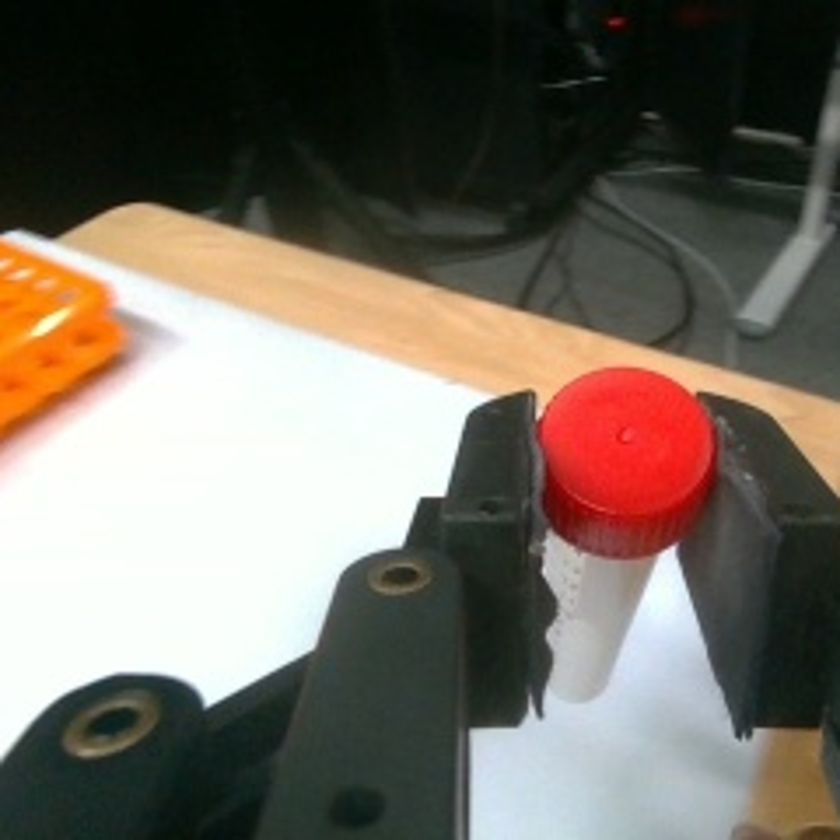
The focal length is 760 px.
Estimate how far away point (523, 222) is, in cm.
172.2
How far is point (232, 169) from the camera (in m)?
1.51
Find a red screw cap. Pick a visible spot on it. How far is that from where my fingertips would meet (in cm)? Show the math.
Where the fingertips would meet: pixel (597, 477), depth ≈ 11.2 cm
Red screw cap: pixel (624, 425), depth ≈ 7.8 cm
Forward = object depth - fingertip depth = 7.8 - 11.2 = -3.4 cm
Right of the fingertips ≈ 0.0 cm
Down from the fingertips ≈ -0.8 cm
Straight-line distance = √(forward² + right² + down²) = √((-3.4)² + 0.0² + (-0.8)²) = 3.5 cm
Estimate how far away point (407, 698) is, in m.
0.06
